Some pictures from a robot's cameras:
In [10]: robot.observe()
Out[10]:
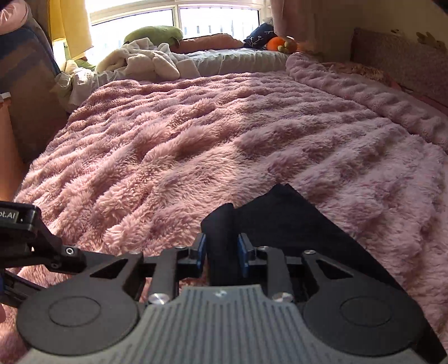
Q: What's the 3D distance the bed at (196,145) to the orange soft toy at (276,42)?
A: 1324 millimetres
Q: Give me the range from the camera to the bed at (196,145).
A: 321 millimetres
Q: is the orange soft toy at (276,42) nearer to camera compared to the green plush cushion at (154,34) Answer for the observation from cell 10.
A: no
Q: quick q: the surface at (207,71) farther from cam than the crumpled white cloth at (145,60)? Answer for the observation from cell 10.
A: yes
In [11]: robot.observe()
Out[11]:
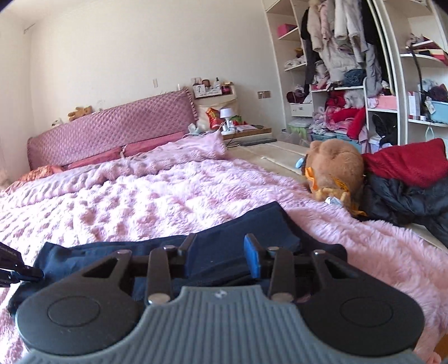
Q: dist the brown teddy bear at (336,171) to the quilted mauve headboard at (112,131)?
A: 2044 millimetres
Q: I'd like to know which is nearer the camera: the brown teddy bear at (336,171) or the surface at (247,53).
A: the brown teddy bear at (336,171)
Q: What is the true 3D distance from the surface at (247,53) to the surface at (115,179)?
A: 2266 millimetres
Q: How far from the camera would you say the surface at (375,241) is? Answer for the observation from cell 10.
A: 146 millimetres
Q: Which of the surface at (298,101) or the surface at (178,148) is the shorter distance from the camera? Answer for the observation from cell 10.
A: the surface at (178,148)
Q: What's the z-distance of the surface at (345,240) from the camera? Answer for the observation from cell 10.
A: 136 millimetres
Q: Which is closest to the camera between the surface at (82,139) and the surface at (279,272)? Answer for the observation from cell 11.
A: the surface at (279,272)
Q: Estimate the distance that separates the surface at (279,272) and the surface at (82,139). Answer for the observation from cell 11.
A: 2318 millimetres
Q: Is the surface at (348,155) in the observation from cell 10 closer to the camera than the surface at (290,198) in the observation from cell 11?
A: yes
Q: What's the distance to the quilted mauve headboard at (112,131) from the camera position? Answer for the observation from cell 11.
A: 1850 millimetres
